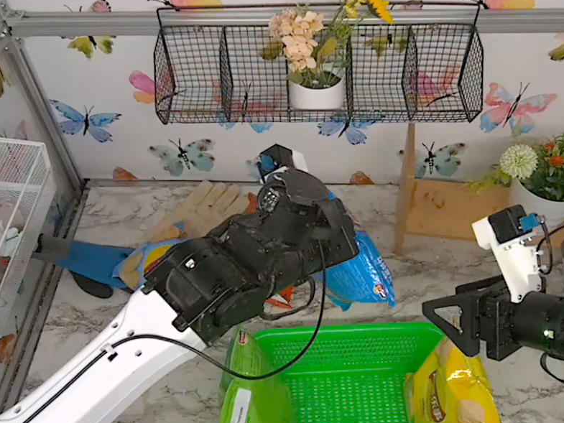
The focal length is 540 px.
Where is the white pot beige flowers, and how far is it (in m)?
(312, 85), 0.933 m
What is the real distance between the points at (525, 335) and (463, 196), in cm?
59.6
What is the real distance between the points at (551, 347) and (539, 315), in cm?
3.1
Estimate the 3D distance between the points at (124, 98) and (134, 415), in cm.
61.7
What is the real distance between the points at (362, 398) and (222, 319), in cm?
53.2
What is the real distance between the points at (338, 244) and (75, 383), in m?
0.286
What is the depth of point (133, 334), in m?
0.433
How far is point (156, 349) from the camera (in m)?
0.426
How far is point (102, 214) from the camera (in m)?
1.185
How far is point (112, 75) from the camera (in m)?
1.054
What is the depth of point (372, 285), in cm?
68.7
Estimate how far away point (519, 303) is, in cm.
53.8
